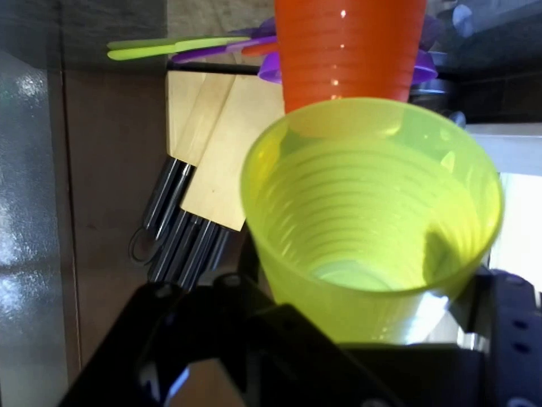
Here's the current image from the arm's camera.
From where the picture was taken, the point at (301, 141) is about 161 millimetres away.
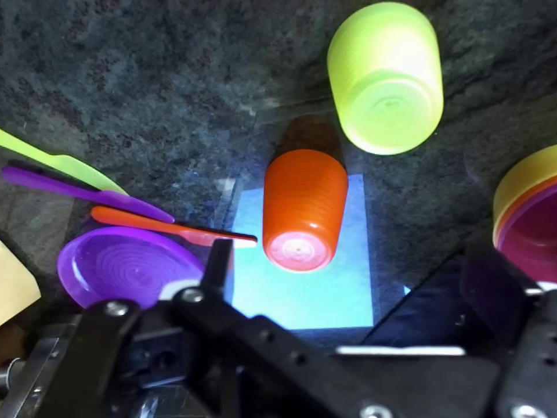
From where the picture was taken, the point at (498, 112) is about 329 millimetres away.
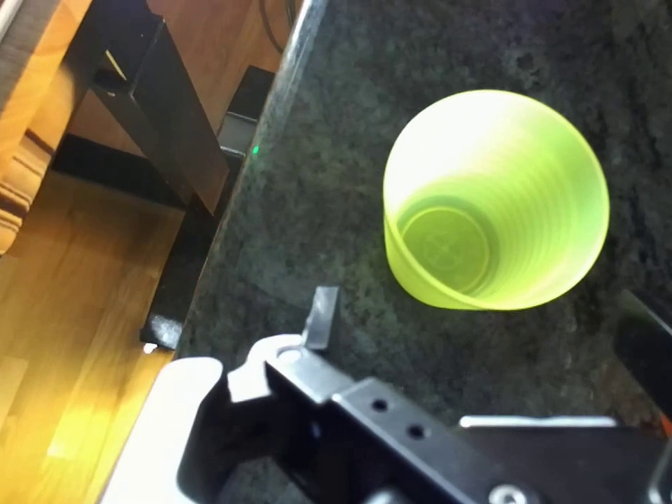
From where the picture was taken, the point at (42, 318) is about 1149 millimetres away.
